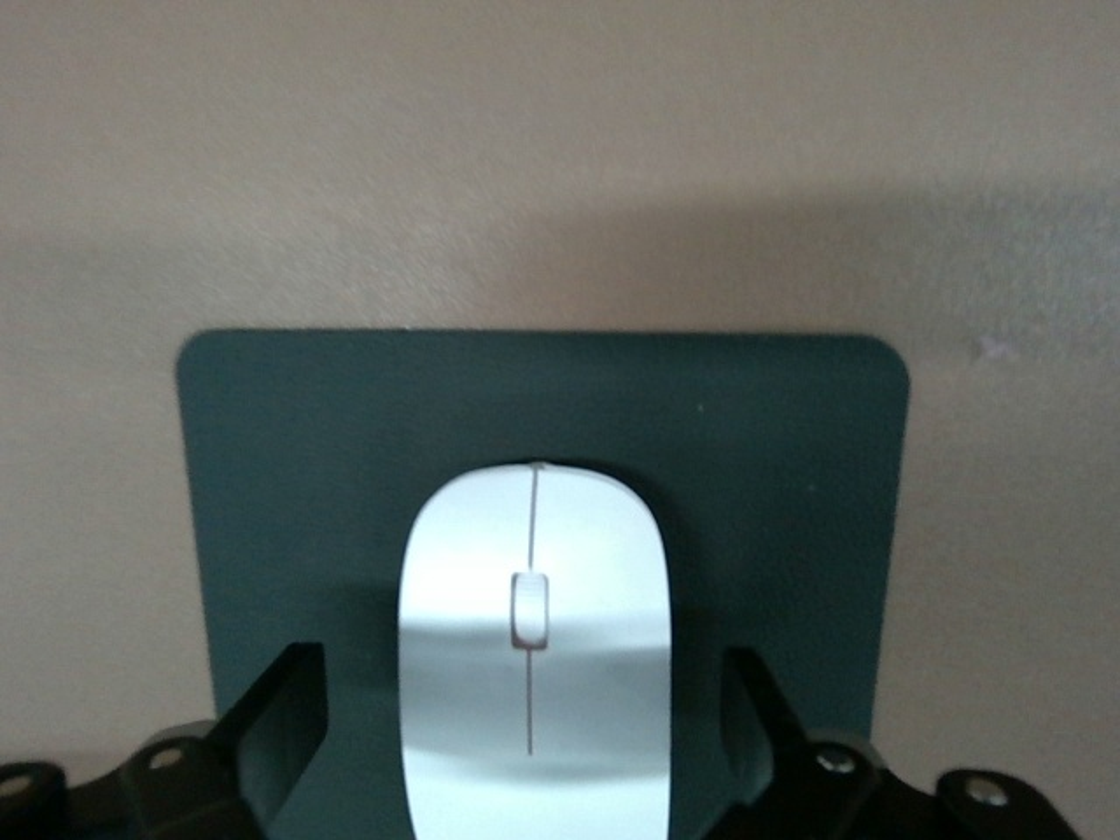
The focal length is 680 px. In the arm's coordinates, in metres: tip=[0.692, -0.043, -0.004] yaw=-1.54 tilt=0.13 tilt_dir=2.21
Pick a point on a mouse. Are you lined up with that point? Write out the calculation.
Mouse: pixel (534, 625)
Going straight down, the gripper lands at: (522, 683)
Gap right in the image ~ 0.007 m
Gap up in the image ~ 0.025 m
Image right, in the arm's axes = (cos(yaw), sin(yaw)) = (cos(-1.54), sin(-1.54)) = (0.031, -1.000)
Image up, in the arm's axes = (-sin(yaw), cos(yaw)) = (1.000, 0.031)
Move = gap right * image right + gap up * image up = 0.007 * (0.031, -1.000) + 0.025 * (1.000, 0.031) = (0.025, -0.006) m
New position = tip + move = (0.692, -0.043) + (0.025, -0.006) = (0.717, -0.049) m
Length of the move = sqrt(0.025**2 + (-0.006)**2) = 0.026 m
Lined up (within 0.02 m)? 0.026 >= 0.02, so no
